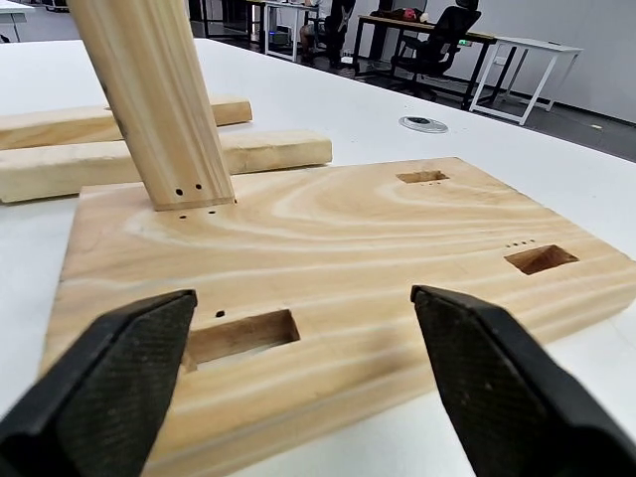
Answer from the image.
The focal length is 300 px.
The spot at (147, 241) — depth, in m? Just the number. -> 0.147
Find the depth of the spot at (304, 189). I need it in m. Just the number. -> 0.197
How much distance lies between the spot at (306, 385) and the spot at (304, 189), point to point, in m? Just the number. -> 0.133
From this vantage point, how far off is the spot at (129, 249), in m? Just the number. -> 0.142
